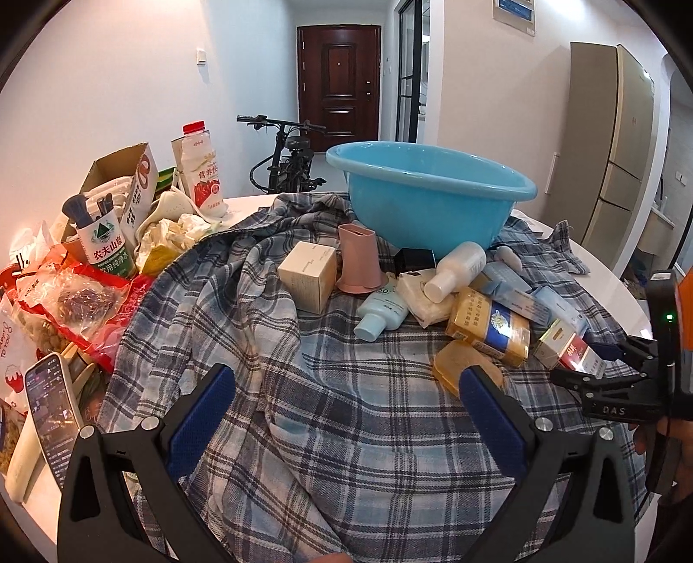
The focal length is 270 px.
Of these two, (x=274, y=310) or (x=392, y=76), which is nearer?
(x=274, y=310)

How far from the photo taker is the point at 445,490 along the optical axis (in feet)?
0.437

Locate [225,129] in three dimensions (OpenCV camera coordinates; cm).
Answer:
(-71.0, -94.8, 125.9)

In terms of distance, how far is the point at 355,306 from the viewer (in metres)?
0.270

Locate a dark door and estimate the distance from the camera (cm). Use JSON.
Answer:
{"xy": [340, 73], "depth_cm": 287.9}

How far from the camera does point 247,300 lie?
0.230 m

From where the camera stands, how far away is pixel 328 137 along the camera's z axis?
11.624ft

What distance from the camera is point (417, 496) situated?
131 millimetres

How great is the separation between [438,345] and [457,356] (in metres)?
0.027

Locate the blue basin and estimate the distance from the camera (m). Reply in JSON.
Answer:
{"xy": [428, 195], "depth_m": 0.245}

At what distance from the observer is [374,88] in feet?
9.942

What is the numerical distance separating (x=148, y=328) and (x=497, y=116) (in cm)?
181.9

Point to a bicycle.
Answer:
[285, 151]

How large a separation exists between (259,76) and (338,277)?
225.3cm

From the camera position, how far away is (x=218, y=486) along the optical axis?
0.121 meters

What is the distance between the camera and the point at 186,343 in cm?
20.2

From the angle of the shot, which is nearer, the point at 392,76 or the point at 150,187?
the point at 150,187

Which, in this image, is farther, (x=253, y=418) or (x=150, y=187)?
(x=150, y=187)

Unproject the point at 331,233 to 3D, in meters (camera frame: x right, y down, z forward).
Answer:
(-0.020, -0.082, 0.383)

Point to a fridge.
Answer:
(624, 143)

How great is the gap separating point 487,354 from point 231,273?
0.885 ft
